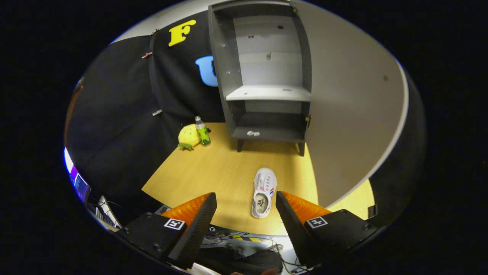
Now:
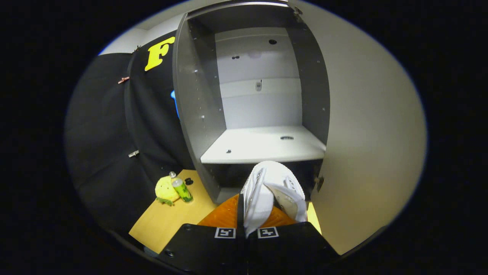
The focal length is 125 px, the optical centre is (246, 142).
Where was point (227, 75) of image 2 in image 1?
[244, 48]
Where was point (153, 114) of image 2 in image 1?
[177, 77]
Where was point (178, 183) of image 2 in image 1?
[201, 126]
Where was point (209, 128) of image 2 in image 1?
[232, 81]
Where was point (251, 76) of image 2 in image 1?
[263, 49]
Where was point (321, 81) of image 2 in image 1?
[309, 55]
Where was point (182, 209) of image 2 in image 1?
[200, 152]
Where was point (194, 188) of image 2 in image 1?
[211, 135]
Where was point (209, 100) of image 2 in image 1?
[232, 64]
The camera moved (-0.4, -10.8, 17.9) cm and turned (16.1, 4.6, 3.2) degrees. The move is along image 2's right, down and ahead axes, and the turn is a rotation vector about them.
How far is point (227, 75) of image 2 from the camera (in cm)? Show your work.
In image 1: (244, 48)
Lens distortion: too large to triangulate
Depth ≈ 45.5 cm
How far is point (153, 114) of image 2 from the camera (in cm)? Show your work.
In image 1: (177, 77)
Lens distortion: too large to triangulate
Depth ≈ 63.1 cm
